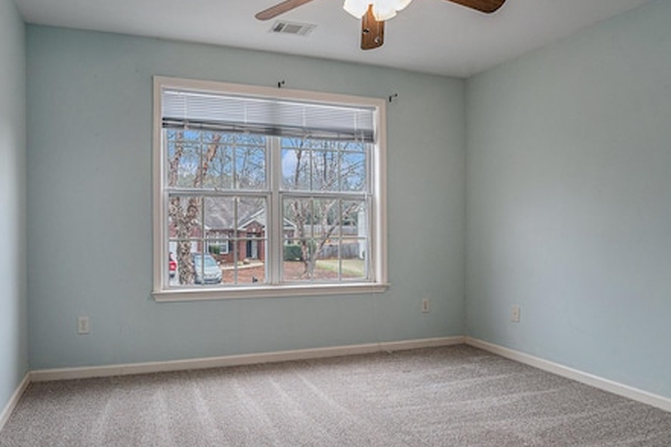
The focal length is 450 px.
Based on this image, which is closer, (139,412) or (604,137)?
(139,412)

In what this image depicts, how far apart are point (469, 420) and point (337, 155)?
2.31 m

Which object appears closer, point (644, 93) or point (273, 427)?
point (273, 427)

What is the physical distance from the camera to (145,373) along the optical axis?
316cm

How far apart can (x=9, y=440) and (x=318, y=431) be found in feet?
5.18

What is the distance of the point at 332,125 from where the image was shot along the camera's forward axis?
3.93 meters

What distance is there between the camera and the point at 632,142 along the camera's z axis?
10.4 ft

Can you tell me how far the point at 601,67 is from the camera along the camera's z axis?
3348 mm

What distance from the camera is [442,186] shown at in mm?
4376

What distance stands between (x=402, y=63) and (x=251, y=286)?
228 centimetres

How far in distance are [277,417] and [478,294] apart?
2.43 metres

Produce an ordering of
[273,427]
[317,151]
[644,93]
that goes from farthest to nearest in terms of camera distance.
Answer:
[317,151] → [644,93] → [273,427]

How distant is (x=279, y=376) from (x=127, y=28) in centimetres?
271

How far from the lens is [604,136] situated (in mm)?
3323

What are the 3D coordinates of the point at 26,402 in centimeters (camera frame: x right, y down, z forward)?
(-189, 109, 253)

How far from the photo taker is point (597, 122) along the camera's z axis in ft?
11.1

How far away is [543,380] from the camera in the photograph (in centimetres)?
341

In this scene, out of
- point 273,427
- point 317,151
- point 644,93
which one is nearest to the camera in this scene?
point 273,427

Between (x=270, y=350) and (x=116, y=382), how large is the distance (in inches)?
46.6

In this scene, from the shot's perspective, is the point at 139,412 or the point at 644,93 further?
the point at 644,93

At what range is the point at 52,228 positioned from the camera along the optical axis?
295 centimetres

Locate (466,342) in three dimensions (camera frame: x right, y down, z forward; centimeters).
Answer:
(119, 112, 441)

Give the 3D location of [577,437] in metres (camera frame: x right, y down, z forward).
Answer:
(1.23, 1.11, 2.51)
